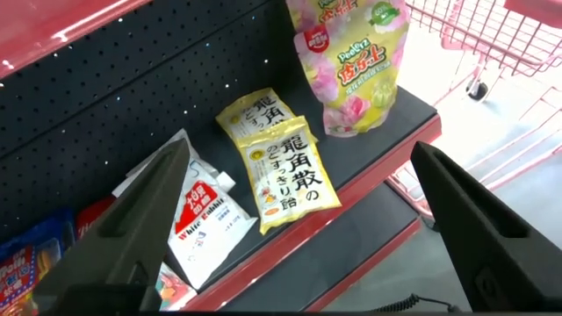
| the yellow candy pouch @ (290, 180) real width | 0.122 meters |
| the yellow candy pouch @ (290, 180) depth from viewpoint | 0.471 meters |
